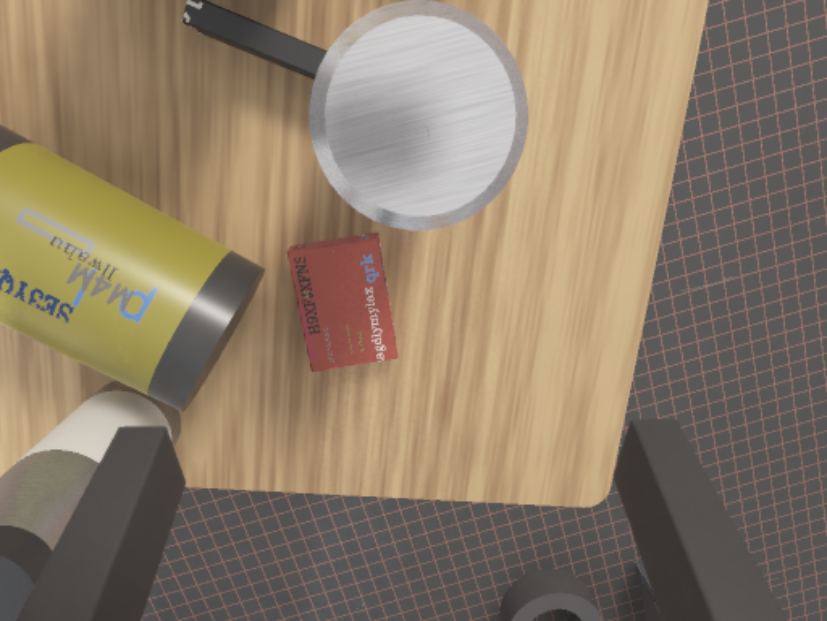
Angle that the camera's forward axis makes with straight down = 16°
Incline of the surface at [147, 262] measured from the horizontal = 42°
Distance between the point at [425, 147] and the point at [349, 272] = 13.0 centimeters
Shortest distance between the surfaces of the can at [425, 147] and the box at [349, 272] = 1.9 centimeters
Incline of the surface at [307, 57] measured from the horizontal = 0°
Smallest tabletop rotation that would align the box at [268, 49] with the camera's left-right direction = 21°
